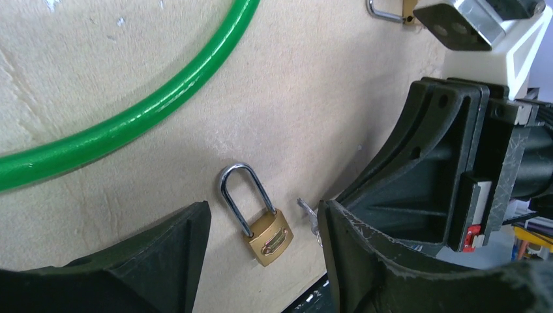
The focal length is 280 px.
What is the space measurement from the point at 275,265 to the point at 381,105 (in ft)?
0.526

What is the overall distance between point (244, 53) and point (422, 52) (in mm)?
203

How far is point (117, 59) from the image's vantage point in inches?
4.68

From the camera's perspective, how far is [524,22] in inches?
5.58

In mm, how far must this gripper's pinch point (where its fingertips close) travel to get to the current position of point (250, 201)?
32

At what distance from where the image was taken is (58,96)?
10.9 cm

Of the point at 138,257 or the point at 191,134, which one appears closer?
the point at 138,257

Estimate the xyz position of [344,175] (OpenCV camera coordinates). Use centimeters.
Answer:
(5.3, 1.3, 23.4)

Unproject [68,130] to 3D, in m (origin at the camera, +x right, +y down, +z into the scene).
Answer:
(-0.087, -0.012, 0.113)

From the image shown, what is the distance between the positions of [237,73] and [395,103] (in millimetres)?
168

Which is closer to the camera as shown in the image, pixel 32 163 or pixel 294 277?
pixel 32 163

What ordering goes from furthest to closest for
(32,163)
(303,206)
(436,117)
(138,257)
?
1. (303,206)
2. (436,117)
3. (32,163)
4. (138,257)

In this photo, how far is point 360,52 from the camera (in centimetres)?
21.5

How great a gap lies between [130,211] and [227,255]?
0.219 feet

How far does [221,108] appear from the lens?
0.153 m

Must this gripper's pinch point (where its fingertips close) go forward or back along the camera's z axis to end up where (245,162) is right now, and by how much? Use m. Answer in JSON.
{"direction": "forward", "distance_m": 0.022}

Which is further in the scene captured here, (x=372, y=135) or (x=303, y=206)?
(x=372, y=135)

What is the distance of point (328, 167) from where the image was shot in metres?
0.219

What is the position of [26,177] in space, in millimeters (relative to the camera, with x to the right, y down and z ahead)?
(-92, 6, 100)

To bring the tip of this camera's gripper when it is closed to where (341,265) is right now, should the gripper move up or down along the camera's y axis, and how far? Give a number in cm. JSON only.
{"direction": "down", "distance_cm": 1.8}

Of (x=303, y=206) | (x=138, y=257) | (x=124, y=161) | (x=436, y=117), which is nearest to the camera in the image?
(x=138, y=257)

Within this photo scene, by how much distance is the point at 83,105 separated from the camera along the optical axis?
0.115 meters

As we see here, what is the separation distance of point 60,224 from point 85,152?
35 millimetres

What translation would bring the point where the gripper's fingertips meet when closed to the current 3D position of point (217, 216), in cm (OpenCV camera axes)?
(-2.9, 0.9, 1.7)

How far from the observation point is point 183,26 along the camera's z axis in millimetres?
133

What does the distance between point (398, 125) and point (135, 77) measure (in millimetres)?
162

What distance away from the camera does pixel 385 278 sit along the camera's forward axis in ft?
0.218
